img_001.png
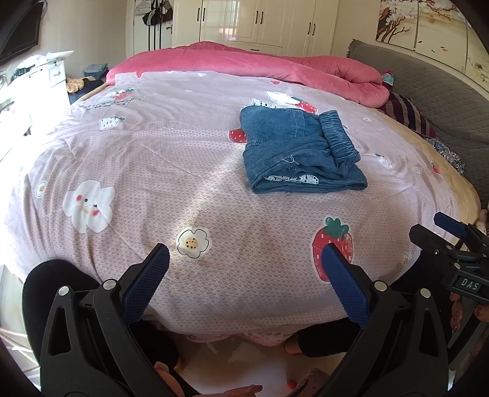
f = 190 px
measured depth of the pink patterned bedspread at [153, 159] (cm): 24.4
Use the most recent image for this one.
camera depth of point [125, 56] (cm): 212.0
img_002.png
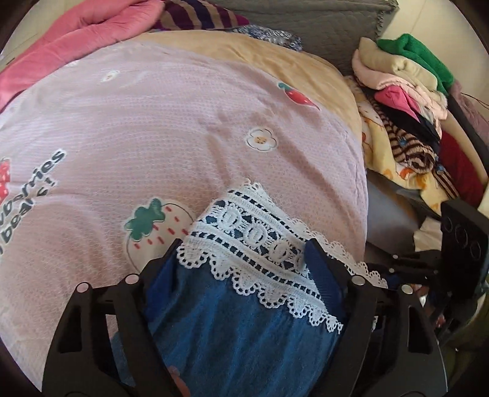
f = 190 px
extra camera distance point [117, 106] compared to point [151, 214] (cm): 4.5
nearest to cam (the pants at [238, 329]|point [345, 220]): pants at [238, 329]
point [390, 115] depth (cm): 42.1
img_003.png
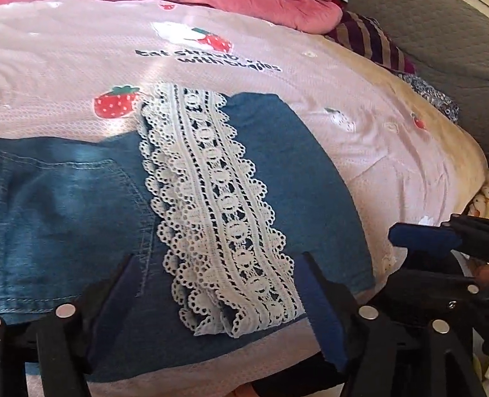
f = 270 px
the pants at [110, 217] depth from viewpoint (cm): 15.2
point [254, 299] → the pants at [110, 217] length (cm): 9.9
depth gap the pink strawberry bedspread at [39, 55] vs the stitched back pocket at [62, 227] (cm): 14.3
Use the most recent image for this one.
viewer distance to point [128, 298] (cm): 9.4
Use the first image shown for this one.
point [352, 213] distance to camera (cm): 20.9
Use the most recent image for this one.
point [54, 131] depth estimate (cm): 19.8
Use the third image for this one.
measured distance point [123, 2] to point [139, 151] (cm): 58.8
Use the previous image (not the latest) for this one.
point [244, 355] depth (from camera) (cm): 7.3
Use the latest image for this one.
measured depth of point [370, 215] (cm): 26.2
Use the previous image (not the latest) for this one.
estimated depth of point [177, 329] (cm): 7.5
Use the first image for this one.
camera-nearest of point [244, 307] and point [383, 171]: point [244, 307]
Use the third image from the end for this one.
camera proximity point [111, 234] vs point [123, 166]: point [111, 234]
